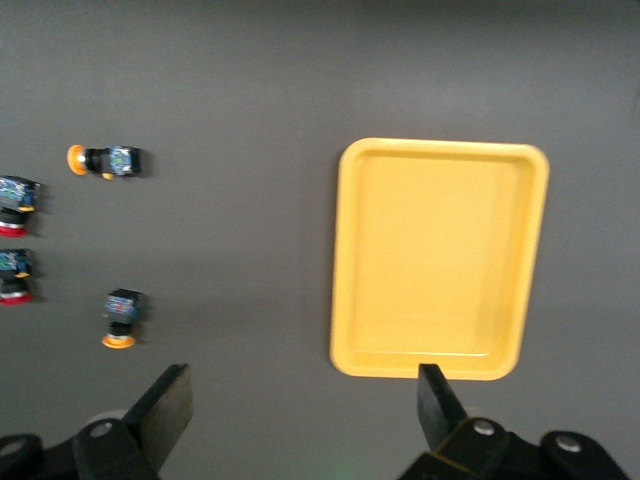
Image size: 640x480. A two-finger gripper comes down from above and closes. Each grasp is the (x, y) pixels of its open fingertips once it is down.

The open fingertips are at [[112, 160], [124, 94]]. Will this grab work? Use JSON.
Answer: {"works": false, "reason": "finger_hits_object"}

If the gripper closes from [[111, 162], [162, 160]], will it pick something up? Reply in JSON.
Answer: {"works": false, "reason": "finger_hits_object"}

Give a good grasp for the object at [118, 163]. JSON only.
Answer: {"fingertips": [[107, 140], [112, 184]]}

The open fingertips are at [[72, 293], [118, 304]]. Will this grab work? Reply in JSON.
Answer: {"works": false, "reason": "finger_hits_object"}

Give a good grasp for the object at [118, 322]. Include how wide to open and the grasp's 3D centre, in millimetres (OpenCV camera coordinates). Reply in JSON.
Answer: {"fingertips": [[104, 308], [149, 318]], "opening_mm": 68, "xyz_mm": [-288, 106, 565]}

